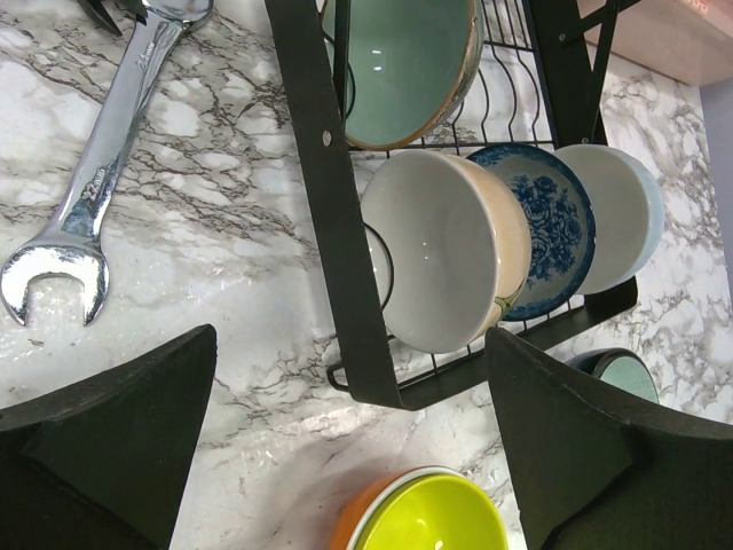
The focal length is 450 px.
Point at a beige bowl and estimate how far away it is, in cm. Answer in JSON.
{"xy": [441, 253], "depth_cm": 28.1}
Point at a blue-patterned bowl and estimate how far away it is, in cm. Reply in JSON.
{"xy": [544, 229], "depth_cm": 32.0}
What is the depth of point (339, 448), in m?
0.29
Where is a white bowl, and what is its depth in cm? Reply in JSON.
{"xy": [619, 219], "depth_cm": 32.8}
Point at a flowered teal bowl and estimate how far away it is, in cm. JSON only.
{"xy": [407, 63], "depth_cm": 27.8}
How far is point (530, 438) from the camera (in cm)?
10.8
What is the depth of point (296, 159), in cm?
29.9
